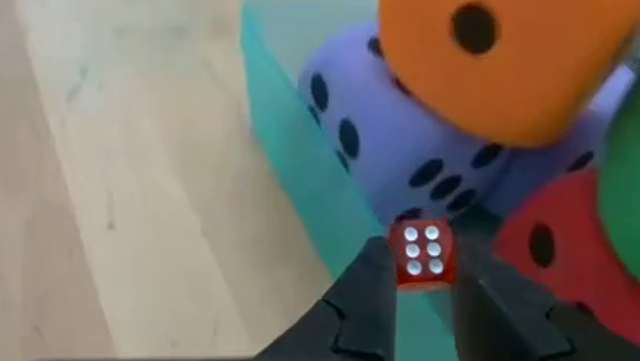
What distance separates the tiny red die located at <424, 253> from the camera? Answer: 10.1 cm.
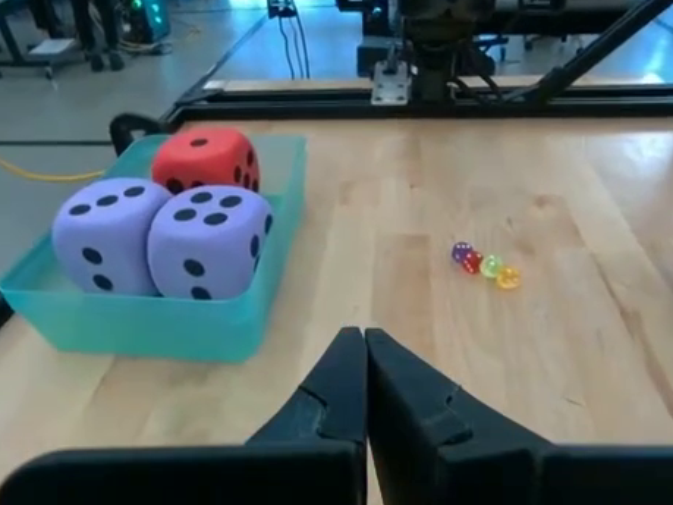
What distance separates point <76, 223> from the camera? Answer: 34.4 cm.
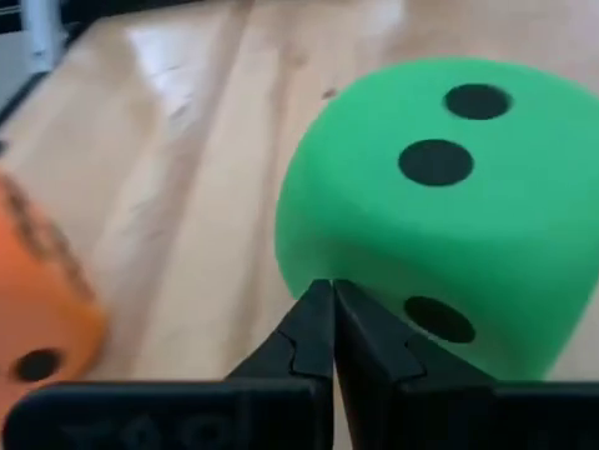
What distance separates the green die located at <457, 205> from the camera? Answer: 8.8 cm.
